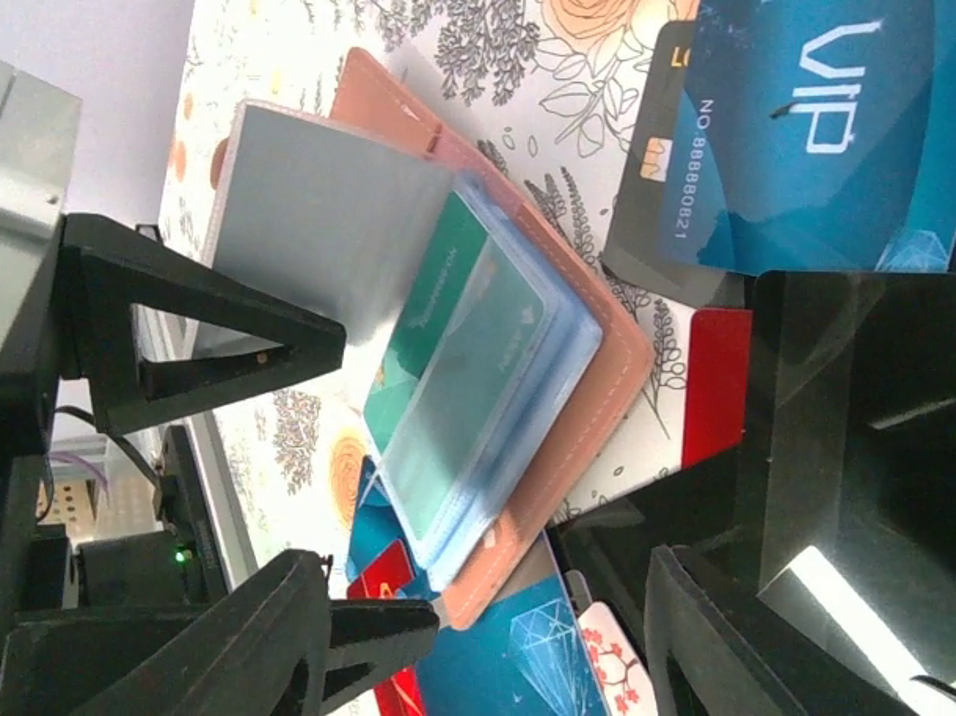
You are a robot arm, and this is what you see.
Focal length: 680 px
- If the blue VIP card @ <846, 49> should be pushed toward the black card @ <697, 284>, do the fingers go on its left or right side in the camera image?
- right
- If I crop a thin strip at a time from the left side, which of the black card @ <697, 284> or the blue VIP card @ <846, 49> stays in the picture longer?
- the blue VIP card
